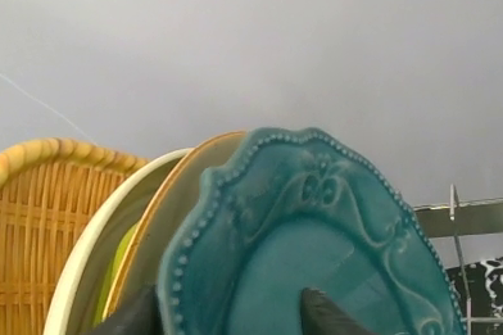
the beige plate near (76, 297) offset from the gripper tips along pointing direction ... 0.005 m.
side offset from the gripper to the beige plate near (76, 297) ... Left by 0.051 m.
